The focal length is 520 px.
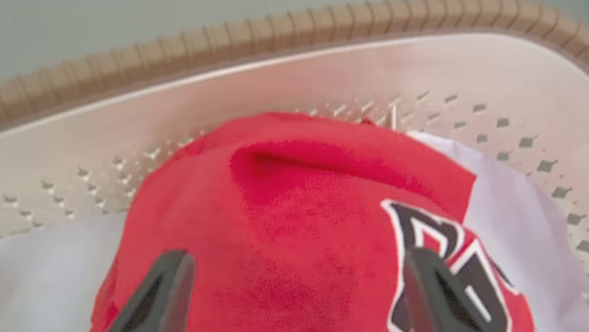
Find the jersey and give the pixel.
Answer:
[286,220]

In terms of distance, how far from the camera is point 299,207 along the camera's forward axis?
153 mm

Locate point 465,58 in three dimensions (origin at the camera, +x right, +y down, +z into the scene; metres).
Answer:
(0.068, -0.042, 0.211)

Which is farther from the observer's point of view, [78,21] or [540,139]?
[78,21]

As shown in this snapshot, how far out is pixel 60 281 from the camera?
21.4cm

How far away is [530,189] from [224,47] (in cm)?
15.1

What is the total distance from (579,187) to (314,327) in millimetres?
137

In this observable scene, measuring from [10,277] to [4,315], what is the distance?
16mm

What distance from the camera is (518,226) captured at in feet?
0.786

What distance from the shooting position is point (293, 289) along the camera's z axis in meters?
0.140

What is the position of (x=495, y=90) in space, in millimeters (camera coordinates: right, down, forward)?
(83, -31, 220)

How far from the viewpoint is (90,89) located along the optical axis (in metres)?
0.161

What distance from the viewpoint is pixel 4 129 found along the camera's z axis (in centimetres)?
16.0

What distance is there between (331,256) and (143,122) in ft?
0.286

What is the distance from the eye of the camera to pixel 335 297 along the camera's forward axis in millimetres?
139

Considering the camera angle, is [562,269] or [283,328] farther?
[562,269]

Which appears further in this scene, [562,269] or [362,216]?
[562,269]

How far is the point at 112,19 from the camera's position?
0.317 m
